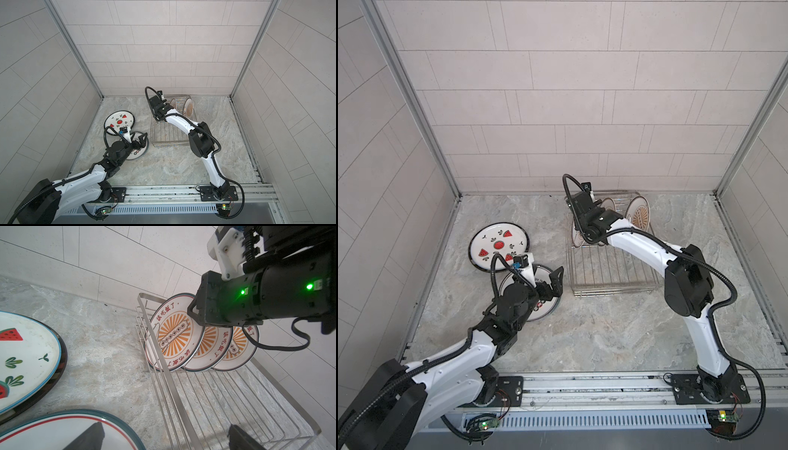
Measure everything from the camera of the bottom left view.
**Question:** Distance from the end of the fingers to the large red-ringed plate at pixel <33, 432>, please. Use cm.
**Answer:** 16.8 cm

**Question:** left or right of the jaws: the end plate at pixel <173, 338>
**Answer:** Right

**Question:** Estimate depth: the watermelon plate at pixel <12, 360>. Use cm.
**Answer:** 20.8 cm

